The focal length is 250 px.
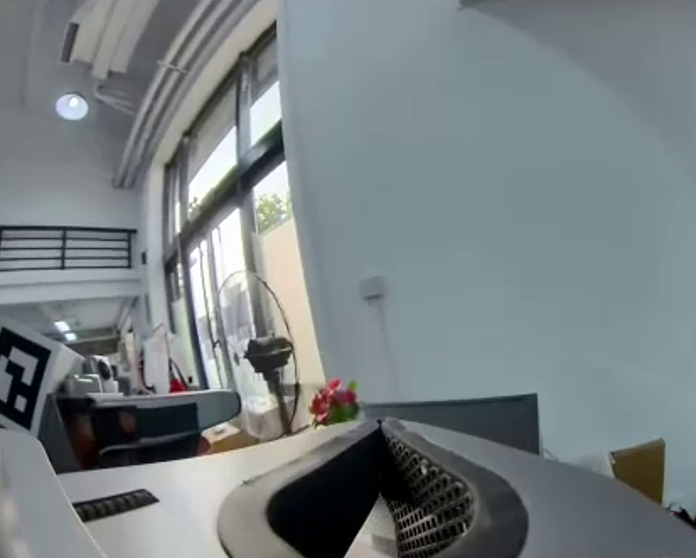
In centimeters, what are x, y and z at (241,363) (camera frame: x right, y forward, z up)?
(-100.4, 224.0, -77.1)

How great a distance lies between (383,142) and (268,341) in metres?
1.039

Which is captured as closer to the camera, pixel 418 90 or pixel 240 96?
pixel 418 90

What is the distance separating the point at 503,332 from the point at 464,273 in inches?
9.59

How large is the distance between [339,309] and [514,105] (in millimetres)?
1092

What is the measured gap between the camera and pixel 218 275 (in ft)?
8.721

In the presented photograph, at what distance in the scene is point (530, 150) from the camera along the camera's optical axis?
0.682m

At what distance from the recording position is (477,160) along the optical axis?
794 millimetres

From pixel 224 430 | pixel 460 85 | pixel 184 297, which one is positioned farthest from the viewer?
pixel 184 297

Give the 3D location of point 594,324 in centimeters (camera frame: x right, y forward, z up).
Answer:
(74.6, 56.0, -12.8)

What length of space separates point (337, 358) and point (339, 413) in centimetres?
72.6

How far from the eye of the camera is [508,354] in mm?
726

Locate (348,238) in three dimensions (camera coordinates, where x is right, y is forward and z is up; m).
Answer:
(-0.001, 1.142, 0.182)

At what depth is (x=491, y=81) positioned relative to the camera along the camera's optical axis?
74.4 centimetres

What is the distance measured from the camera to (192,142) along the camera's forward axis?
347.2 centimetres

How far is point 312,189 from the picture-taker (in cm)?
128.0

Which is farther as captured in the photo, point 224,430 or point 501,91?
point 224,430

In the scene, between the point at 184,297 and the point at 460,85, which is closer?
the point at 460,85

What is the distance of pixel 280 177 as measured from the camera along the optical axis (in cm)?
201.9

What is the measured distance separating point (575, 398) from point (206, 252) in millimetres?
3333

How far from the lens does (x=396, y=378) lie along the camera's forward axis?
983mm

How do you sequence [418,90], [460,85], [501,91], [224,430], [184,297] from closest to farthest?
[501,91] < [460,85] < [418,90] < [224,430] < [184,297]

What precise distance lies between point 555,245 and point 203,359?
3.581m
